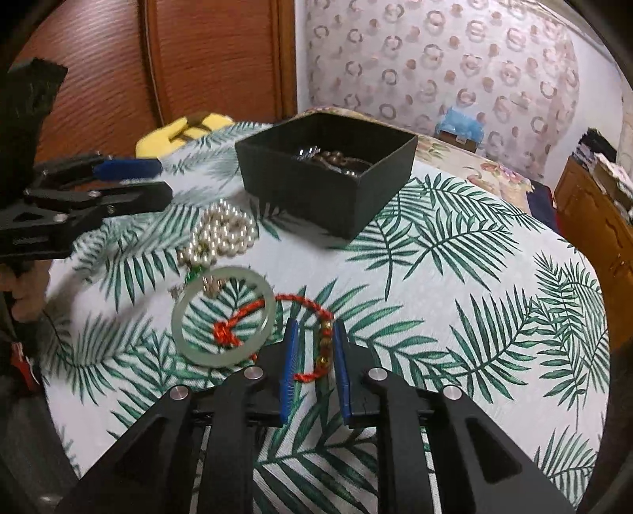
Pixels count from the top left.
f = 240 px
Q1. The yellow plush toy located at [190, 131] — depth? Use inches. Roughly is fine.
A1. Approximately 23 in

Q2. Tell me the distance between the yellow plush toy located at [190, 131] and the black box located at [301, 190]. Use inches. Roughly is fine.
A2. Approximately 26 in

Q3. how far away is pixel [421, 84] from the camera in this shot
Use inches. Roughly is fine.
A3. Approximately 54 in

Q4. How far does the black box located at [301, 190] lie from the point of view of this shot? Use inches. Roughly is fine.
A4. Approximately 7 in

